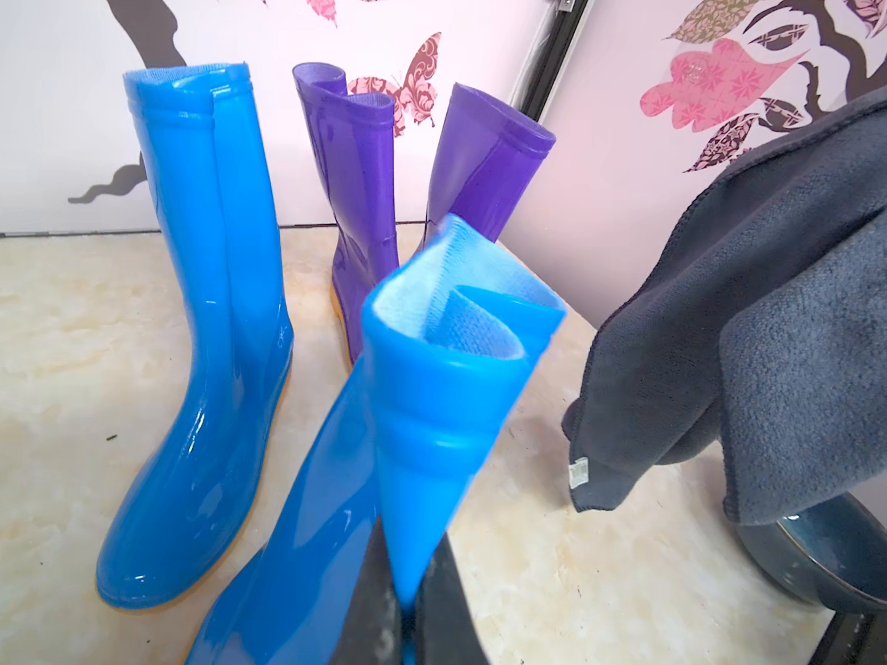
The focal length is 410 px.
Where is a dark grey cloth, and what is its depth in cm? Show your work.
Position in the image: (798, 334)
Endpoints: (774, 142), (774, 519)
Apparent size = 519 − 142 = 377 px
Actual size ≈ 17.5 cm
Distance = focal length × actual size ÷ apparent size = 410 × 17.5 ÷ 377 = 19.0 cm
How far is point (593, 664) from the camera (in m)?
0.312
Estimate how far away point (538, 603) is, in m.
0.334
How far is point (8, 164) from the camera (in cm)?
49.3
